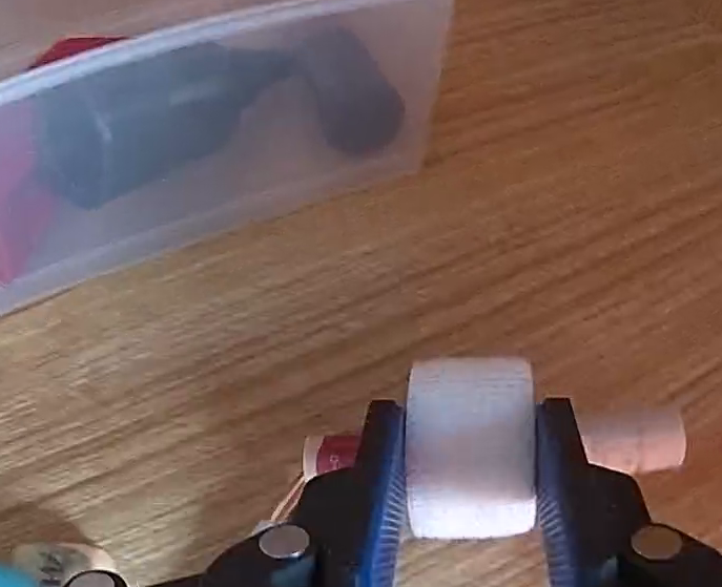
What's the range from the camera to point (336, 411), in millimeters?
about 163 millimeters
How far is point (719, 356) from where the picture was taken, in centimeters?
about 17 centimeters
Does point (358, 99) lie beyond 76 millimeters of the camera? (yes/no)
yes
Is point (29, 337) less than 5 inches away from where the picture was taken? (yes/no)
no
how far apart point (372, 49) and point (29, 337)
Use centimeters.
about 13 centimeters
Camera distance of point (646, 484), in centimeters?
about 15 centimeters
